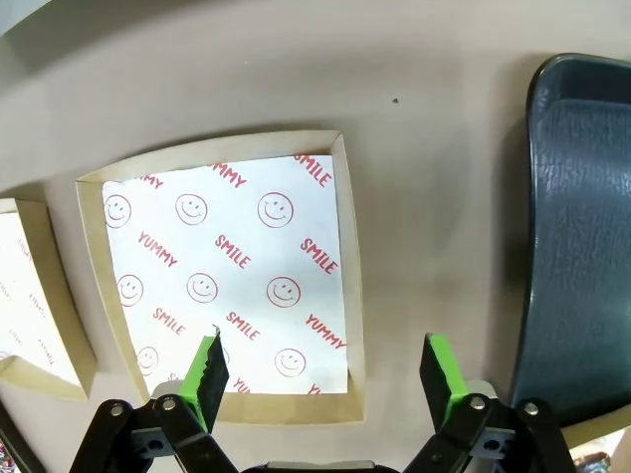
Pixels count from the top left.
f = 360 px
[request] Distance, the surface at (323, 223) to the box at (231, 271)? I need it in inches.
[reply] About 2.2 in, straight-line.
[request] Checking: how far is the box at (231, 271) from my camera right now? I need it in inches.
[reply] Roughly 7.3 in from the viewpoint.
[request] I'd like the distance from the camera to the surface at (118, 62). I need it in inches.
[reply] About 6.3 in from the camera.
[request] Give an estimate of the distance between the surface at (237, 439) and the surface at (306, 441). I need it in inches.
[reply] My estimate is 2.0 in.
[request] How far does the camera sit from the surface at (323, 223)? I need it in inches.
[reply] Depth: 6.8 in.
[request] Work out how far the surface at (306, 441) is from the camera's viewpoint. I need it in inches.
[reply] About 8.6 in from the camera.
[request] How far would I have to move to get from the surface at (497, 419) to the surface at (118, 62) in a straight line? I need it in inches.
[reply] ~9.0 in
